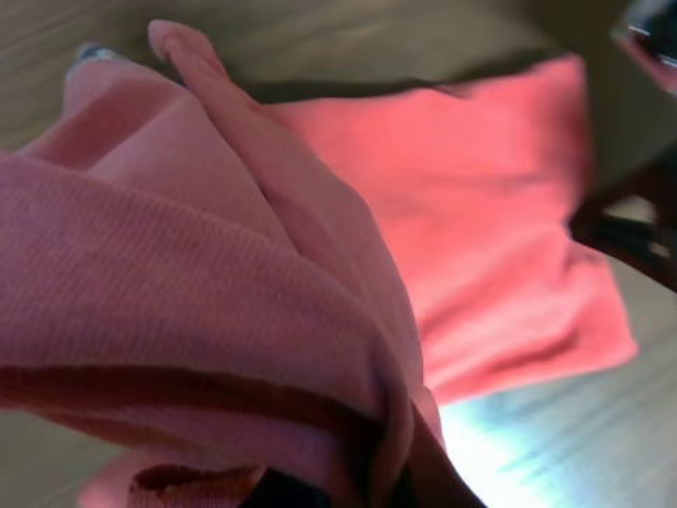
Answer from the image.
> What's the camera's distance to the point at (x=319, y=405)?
88 mm
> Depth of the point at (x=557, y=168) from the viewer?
258 mm
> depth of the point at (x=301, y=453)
67 mm
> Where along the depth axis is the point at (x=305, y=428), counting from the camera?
80 mm
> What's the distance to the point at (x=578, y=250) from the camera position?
257 mm
